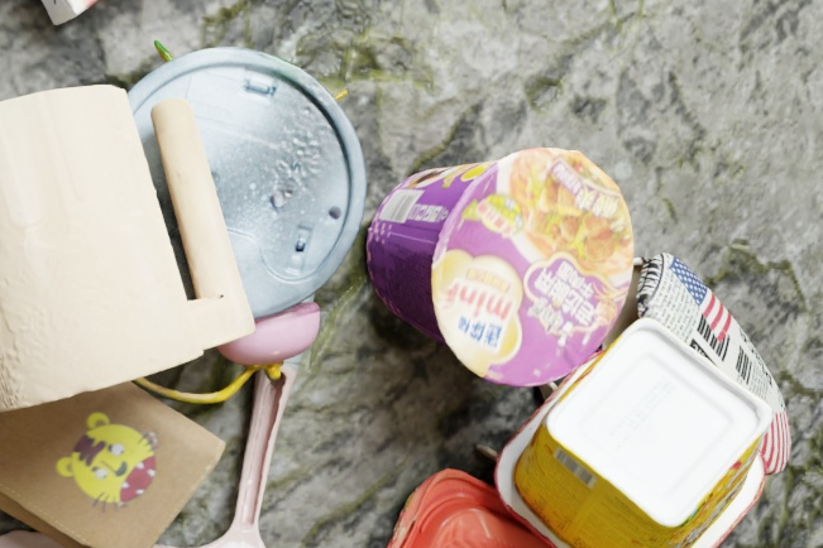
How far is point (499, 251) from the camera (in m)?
0.527
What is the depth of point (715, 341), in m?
0.631
